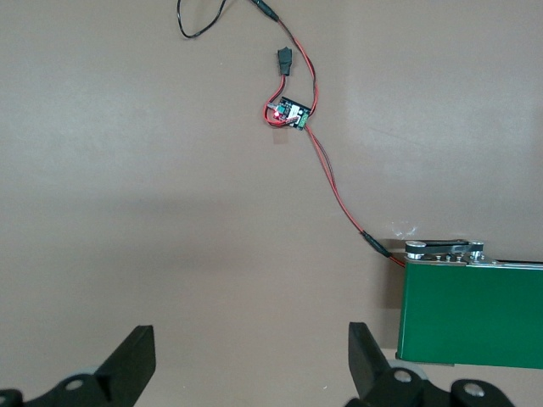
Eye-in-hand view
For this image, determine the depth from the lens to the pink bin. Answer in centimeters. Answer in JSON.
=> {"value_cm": null}
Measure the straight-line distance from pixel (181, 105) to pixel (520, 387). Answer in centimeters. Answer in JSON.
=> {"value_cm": 73}
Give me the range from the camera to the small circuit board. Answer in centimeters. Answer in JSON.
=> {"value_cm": 50}
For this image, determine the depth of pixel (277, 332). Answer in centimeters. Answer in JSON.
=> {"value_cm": 56}
